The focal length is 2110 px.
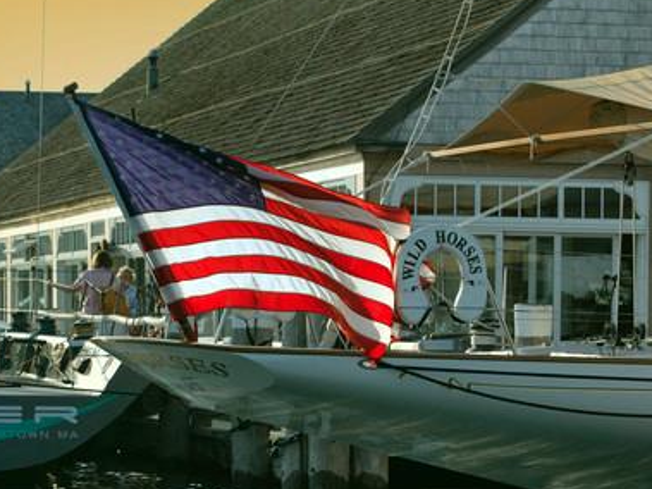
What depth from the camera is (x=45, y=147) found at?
172ft

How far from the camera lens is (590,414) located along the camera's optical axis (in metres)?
17.0

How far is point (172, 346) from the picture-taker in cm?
1792

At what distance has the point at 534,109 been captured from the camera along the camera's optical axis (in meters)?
20.7

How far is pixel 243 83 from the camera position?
3836 cm

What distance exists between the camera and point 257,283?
15392mm

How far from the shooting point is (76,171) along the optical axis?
4300 centimetres

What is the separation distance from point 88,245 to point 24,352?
46.6 ft

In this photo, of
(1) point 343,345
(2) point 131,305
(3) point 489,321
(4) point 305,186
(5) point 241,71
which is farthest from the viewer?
(5) point 241,71

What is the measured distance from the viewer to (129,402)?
2049cm

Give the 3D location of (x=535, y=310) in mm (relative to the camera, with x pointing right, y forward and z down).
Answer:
(1834, 18532, 579)

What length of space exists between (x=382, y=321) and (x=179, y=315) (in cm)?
164

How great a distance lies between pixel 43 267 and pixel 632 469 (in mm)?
26594

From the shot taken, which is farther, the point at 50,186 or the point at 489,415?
the point at 50,186

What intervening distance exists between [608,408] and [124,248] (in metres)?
19.1

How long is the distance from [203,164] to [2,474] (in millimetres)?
6186

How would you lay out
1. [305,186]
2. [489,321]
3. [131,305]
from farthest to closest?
[131,305], [489,321], [305,186]

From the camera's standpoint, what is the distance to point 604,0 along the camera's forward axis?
27.4 metres

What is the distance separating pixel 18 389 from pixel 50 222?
21.6 meters

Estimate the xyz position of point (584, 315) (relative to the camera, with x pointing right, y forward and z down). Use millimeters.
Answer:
(3221, 26493, 892)

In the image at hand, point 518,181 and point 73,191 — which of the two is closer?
point 518,181

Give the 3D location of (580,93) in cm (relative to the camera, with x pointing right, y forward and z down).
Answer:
(236, 1965, -140)
